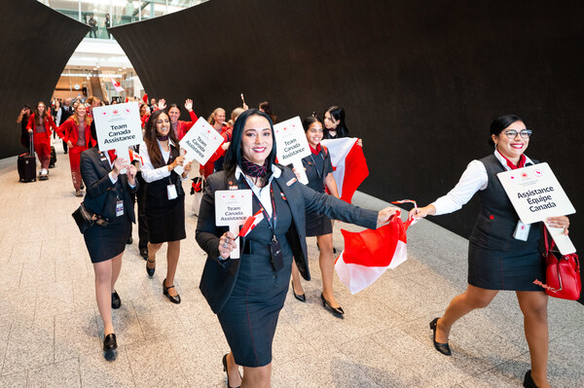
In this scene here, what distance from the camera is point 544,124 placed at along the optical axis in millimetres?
4195

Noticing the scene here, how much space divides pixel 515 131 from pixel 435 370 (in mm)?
1740

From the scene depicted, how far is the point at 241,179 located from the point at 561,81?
348 cm

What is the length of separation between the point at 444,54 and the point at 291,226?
172 inches

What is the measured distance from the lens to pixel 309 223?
12.7 ft

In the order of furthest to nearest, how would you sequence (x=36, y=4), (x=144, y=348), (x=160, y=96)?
(x=160, y=96) → (x=36, y=4) → (x=144, y=348)

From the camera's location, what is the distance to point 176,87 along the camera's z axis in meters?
16.4

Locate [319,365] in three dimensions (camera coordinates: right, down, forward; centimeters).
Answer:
(20, 125, 304)

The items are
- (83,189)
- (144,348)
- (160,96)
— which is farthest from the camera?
(160,96)

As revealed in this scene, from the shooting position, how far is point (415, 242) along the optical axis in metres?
5.82

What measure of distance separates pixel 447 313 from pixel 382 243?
1.00 m

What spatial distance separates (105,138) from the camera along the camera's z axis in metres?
3.07

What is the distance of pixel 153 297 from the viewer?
4164 millimetres

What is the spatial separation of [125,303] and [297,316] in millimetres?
1667

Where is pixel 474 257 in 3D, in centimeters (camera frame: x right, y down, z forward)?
(123, 43, 281)

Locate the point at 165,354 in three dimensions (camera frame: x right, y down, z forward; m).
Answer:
(-0.96, 1.22, 3.17)

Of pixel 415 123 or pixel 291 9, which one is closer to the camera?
pixel 415 123

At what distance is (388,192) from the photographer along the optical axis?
7703mm

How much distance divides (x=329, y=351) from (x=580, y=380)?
1.73m

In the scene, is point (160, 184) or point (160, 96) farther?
point (160, 96)

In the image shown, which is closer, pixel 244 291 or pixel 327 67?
pixel 244 291

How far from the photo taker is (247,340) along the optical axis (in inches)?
77.5

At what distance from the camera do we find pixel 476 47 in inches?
192
